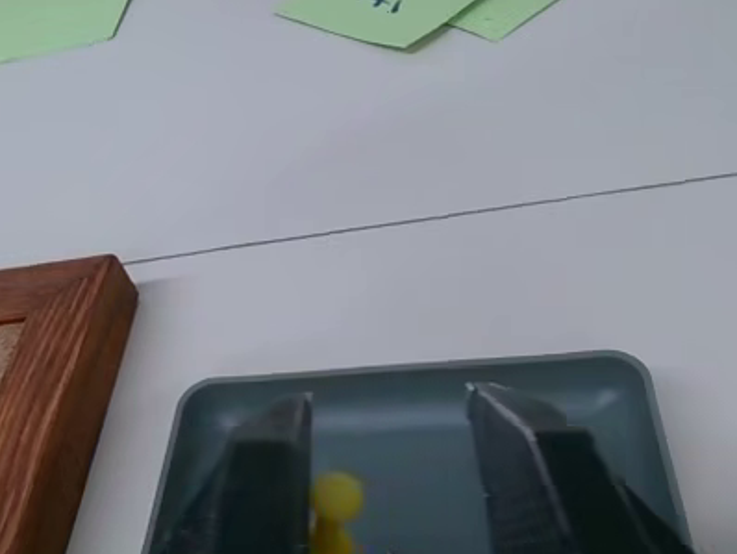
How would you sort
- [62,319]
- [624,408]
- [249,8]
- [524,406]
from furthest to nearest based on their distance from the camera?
[249,8] > [62,319] > [624,408] > [524,406]

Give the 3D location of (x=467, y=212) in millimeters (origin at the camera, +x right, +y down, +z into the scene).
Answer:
(26, -16, 194)

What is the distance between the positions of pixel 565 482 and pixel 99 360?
4.88 inches

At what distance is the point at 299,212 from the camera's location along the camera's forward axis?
0.205m

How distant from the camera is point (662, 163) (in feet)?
0.635

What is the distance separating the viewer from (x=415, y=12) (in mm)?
273

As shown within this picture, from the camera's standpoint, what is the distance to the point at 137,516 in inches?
5.64

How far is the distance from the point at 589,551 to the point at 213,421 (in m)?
0.100

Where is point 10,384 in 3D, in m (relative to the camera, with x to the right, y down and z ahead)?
(-0.079, 0.023, 0.153)

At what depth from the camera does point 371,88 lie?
9.64 inches

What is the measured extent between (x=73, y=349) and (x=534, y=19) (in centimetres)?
18.7

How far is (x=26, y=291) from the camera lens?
0.174 meters

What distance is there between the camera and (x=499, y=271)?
6.96 inches

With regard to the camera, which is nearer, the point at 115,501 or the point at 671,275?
the point at 115,501

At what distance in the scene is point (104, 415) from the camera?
0.162 meters

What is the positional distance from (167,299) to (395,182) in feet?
0.231

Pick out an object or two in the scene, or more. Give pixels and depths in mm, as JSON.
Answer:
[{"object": "tray", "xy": [580, 382], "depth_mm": 141}]

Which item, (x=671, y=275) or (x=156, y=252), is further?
(x=156, y=252)
